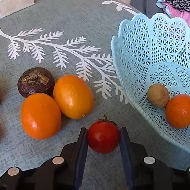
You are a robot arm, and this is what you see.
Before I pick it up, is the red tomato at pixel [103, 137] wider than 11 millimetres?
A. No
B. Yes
B

